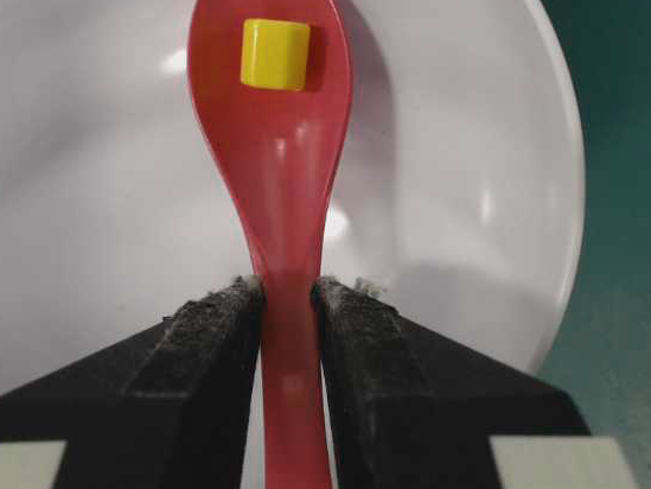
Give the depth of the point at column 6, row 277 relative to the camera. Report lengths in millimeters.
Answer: ~190 millimeters
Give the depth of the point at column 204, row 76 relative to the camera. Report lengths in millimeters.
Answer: ~180 millimeters
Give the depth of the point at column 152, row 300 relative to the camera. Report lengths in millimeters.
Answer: ~215 millimeters
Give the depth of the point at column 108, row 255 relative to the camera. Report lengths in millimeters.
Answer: ~211 millimeters
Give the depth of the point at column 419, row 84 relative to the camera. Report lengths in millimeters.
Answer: ~185 millimeters
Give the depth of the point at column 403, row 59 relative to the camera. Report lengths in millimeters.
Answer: ~183 millimeters
